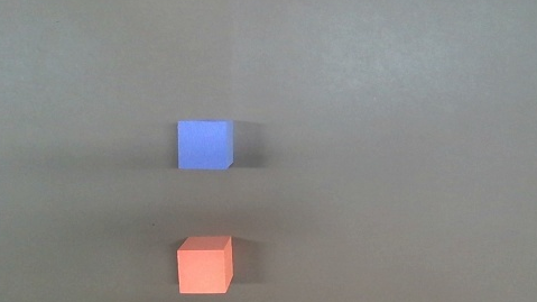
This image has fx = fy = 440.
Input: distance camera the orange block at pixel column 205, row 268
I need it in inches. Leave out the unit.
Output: 22.5
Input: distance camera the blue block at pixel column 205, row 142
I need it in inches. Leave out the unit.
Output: 21.3
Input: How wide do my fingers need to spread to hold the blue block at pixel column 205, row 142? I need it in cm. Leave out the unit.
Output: 6.7
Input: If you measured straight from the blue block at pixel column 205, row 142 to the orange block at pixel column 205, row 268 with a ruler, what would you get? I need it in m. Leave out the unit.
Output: 0.168
